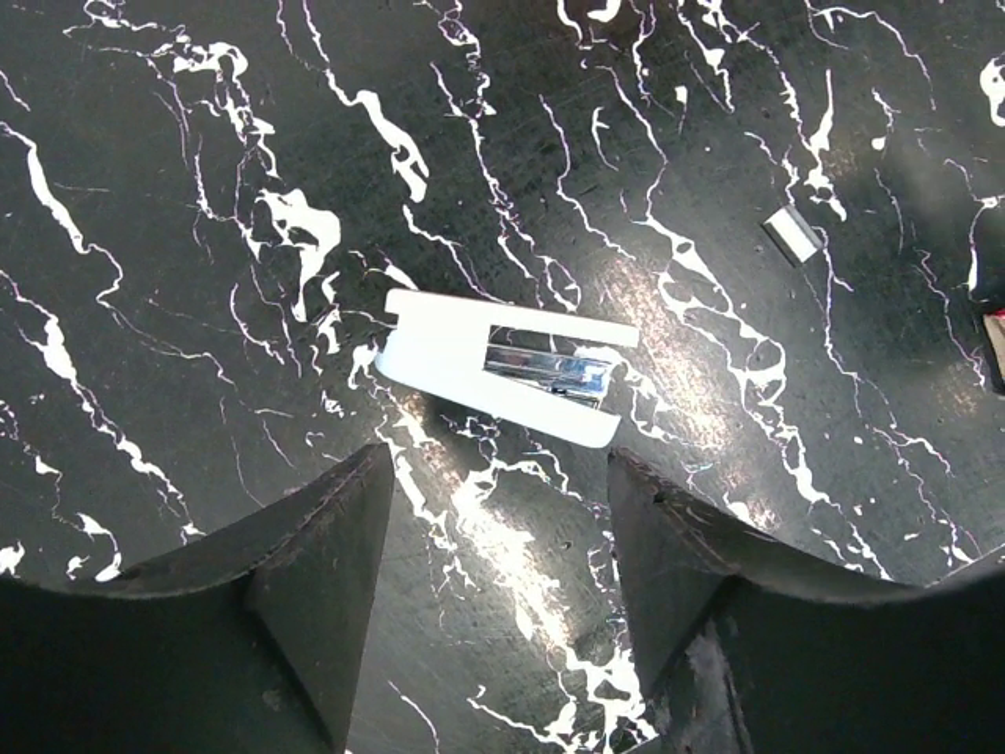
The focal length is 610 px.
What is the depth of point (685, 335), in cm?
27.6
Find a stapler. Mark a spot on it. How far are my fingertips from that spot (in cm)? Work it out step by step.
Where the fingertips would meet: pixel (496, 462), depth: about 14.9 cm
Stapler: pixel (442, 354), depth: about 24.7 cm
Ahead = object depth - fingertip depth = 24.7 - 14.9 = 9.8 cm
Right of the fingertips: about -2.3 cm
Down from the fingertips: about -3.1 cm
Straight-line distance = sqrt(ahead^2 + right^2 + down^2) = sqrt(9.8^2 + (-2.3)^2 + (-3.1)^2) = 10.5 cm
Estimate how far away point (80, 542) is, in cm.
28.1
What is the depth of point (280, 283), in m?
0.271
